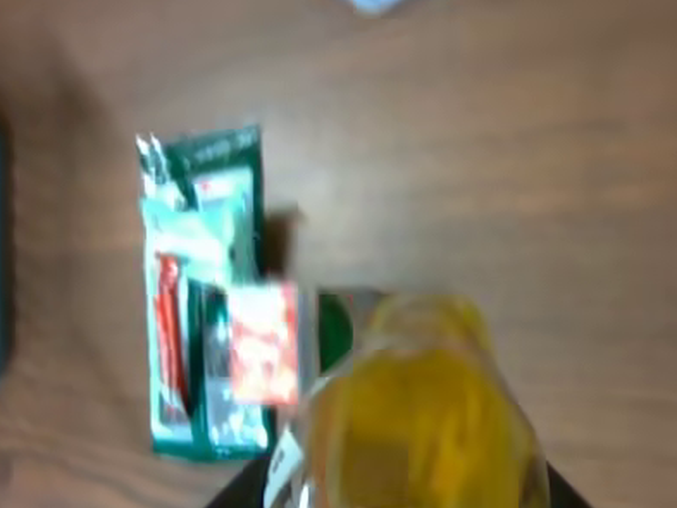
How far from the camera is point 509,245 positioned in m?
0.374

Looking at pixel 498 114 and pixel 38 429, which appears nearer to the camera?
pixel 498 114

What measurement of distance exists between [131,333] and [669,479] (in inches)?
19.23

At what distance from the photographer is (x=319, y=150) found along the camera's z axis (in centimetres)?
46.6

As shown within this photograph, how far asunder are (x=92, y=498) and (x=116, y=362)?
0.150m

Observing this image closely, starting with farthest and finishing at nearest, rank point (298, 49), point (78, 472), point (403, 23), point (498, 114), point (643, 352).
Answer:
point (78, 472)
point (298, 49)
point (403, 23)
point (498, 114)
point (643, 352)

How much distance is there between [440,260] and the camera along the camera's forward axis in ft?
1.321

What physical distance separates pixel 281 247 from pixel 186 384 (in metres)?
0.151

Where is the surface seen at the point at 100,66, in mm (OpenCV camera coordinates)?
(-248, -198, 626)

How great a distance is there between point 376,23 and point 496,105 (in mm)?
126

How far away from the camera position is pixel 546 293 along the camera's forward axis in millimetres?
359

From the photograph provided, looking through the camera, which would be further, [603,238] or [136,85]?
[136,85]

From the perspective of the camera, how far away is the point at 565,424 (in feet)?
1.144

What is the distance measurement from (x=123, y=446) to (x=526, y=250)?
44.9 centimetres

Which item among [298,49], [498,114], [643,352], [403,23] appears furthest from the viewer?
[298,49]

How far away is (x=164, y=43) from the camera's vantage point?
0.573 m

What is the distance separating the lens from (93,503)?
604mm

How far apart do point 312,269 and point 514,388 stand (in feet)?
0.612

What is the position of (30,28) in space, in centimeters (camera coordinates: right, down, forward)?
(-35.5, -26.2, 70.0)

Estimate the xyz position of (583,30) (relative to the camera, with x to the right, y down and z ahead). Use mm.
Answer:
(161, -148, 355)

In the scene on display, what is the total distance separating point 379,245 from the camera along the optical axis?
16.95 inches

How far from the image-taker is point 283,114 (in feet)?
1.602

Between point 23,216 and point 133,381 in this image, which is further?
point 23,216
